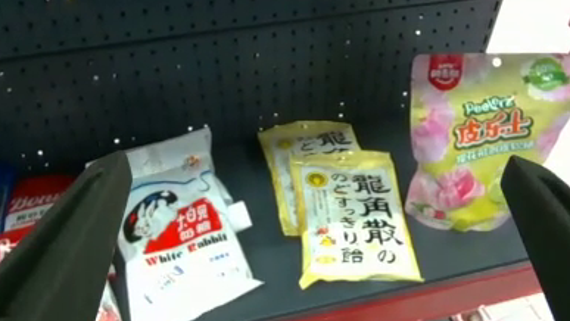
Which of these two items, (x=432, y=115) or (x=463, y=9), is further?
(x=463, y=9)

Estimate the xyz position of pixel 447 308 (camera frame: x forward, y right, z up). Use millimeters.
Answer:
(532, 181, -167)

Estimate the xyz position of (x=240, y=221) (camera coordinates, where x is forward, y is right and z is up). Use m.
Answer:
(0.548, -0.051, -0.071)

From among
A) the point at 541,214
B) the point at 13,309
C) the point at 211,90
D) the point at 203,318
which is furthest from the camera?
the point at 211,90

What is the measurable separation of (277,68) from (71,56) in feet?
0.805

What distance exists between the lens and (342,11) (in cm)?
60.7

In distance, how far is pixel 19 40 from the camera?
20.83 inches

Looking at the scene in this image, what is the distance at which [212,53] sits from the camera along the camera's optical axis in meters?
0.598

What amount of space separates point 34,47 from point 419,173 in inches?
17.68

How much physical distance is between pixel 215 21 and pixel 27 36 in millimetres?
205

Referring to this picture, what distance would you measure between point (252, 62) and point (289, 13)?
75 millimetres

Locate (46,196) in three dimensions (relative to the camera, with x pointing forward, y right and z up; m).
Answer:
(0.587, -0.293, -0.045)

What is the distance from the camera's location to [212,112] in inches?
25.47

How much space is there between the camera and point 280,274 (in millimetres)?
519

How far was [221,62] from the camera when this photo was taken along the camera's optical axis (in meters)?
0.608

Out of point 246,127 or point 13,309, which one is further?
point 246,127

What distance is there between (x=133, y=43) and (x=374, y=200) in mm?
336

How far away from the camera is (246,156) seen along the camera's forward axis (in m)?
0.654

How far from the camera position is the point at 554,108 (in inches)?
19.45

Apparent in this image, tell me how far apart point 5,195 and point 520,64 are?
60.5cm

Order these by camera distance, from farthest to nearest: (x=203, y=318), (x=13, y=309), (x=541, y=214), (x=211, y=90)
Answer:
1. (x=211, y=90)
2. (x=203, y=318)
3. (x=541, y=214)
4. (x=13, y=309)

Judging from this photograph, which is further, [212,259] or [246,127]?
[246,127]

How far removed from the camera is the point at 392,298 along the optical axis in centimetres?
50.7
